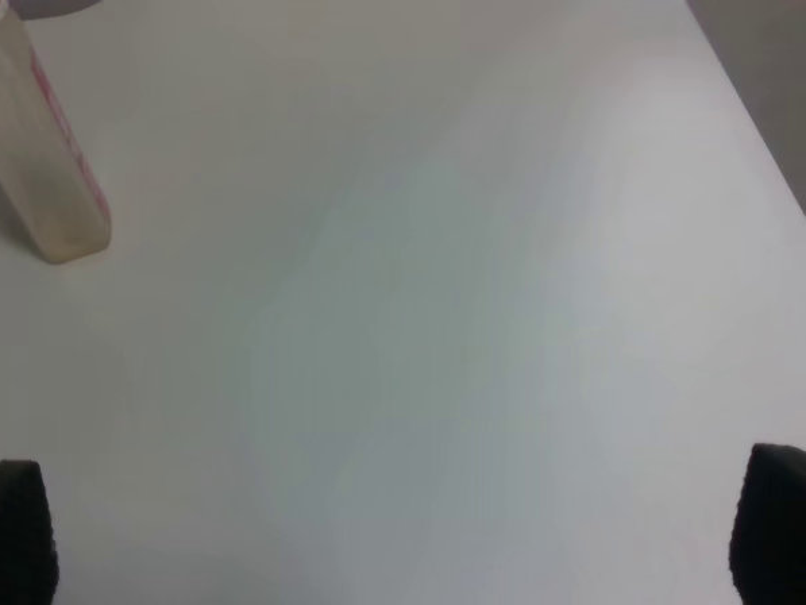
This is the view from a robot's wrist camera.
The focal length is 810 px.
How far off is the bottle at pixel (34, 149) from the hand's fingertips? (Unit: centimetres) 32.2
